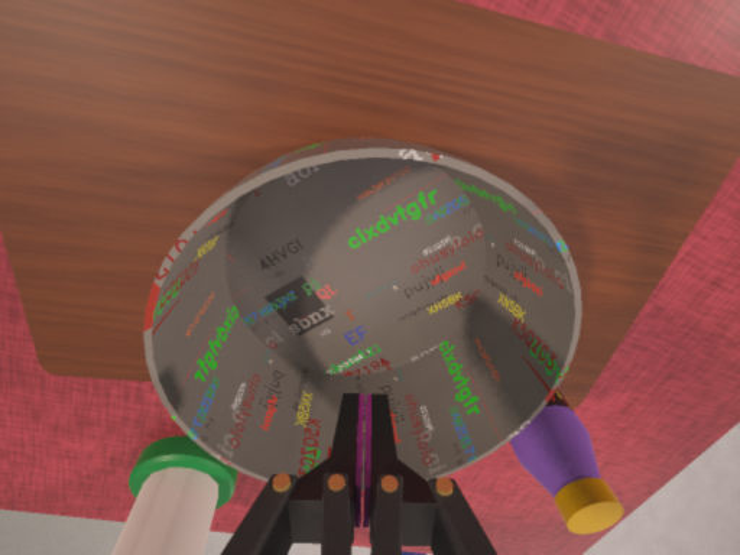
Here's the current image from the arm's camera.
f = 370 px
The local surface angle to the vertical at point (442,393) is 8 deg.
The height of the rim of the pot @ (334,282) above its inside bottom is 4 inches.
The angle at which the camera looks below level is 60 deg.
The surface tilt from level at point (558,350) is 88 deg.
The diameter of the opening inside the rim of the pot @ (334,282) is 8 inches.
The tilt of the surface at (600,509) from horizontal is 1 deg.
